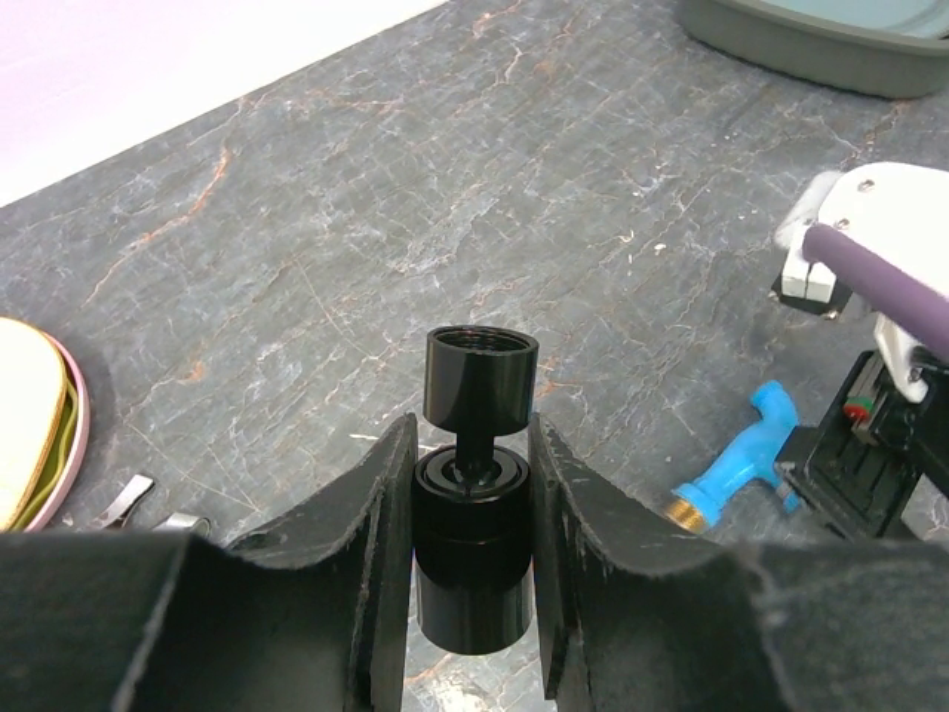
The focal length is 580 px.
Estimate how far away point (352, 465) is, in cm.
37.9
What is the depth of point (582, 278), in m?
0.414
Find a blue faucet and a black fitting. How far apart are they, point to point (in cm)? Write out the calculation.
Blue faucet: pixel (746, 460), depth: about 32.5 cm
Black fitting: pixel (472, 482), depth: about 10.0 cm
Gap across the image: about 15.4 cm
Depth gap = 32.5 - 10.0 = 22.5 cm
Distance = sqrt(gap across the image^2 + depth gap^2) = sqrt(15.4^2 + 22.5^2) = 27.3 cm
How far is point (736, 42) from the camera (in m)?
0.461
